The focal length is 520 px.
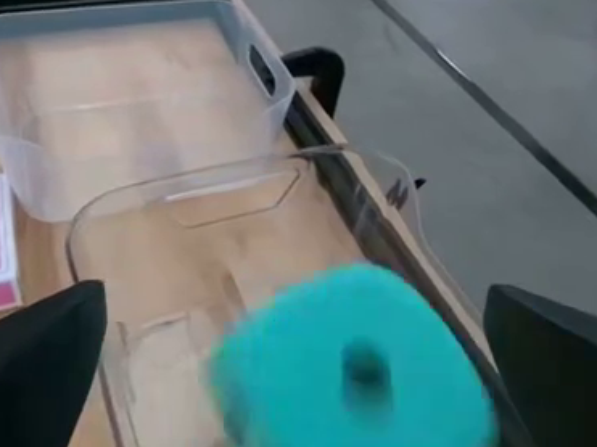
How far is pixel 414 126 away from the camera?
6.476 feet

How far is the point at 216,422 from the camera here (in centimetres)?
27.6

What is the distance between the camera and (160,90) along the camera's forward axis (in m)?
0.455

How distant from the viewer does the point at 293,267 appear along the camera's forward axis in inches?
13.90

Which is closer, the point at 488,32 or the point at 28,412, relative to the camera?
the point at 28,412

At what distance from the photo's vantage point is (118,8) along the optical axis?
1.643 ft

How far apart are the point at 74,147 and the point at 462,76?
7.031 feet

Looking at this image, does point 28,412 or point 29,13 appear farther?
point 29,13

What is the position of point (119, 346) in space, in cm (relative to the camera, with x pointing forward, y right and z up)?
(29.3, -10.3, -7.1)

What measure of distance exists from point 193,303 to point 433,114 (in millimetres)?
1874

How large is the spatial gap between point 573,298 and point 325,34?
1.457 meters

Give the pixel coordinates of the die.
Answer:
[354,373]

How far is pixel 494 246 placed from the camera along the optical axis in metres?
1.628

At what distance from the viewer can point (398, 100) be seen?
6.795ft

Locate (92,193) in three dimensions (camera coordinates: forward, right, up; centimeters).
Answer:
(36.3, -14.8, 2.1)

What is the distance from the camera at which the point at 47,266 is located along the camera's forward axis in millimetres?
319

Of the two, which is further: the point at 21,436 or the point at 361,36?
the point at 361,36

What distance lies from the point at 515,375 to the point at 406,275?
0.249 m
